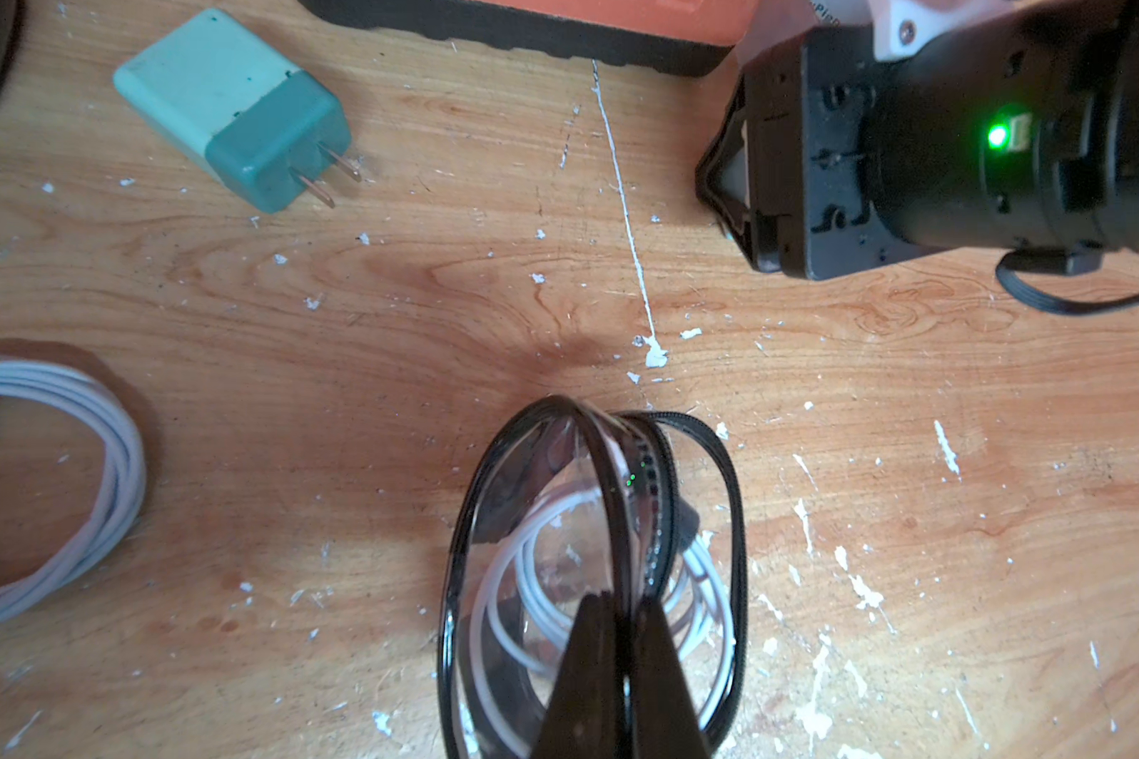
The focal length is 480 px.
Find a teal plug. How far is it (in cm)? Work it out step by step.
Location: (245, 113)
Endpoints: (203, 168), (290, 61)
Apparent span = sqrt((290 - 203)^2 + (168 - 61)^2) = 138 px
Actual span ≈ 4.2 cm
Depth = focal length * actual span / apparent span = 480 * 4.2 / 138 = 14.6 cm
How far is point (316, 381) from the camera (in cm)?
16.3
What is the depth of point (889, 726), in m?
0.213
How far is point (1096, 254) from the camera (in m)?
0.111
